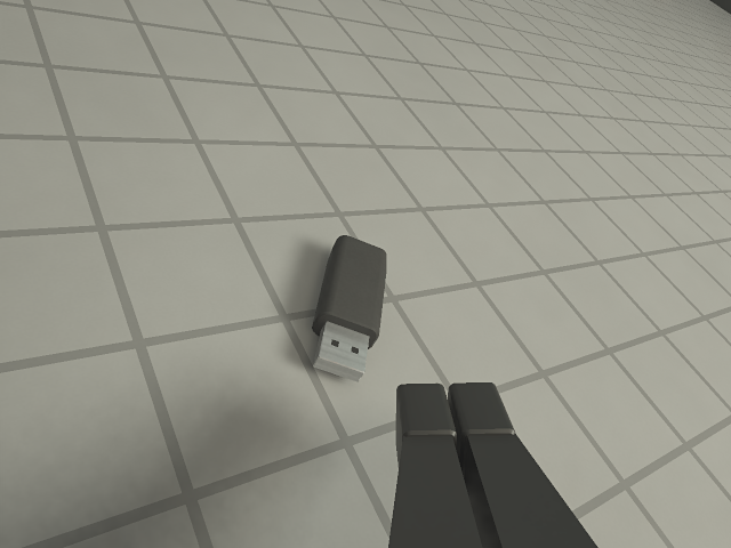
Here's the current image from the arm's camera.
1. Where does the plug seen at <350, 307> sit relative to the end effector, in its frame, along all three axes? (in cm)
Left by 1.9 centimetres; up by 0.5 centimetres; forward by 3.9 centimetres.
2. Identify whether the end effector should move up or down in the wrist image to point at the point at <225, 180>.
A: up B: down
A
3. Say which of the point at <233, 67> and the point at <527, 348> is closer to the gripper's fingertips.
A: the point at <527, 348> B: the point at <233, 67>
A
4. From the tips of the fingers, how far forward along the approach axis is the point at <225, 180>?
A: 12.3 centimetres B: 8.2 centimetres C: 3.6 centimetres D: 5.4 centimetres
B
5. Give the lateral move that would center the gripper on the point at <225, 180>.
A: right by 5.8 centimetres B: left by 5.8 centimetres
B
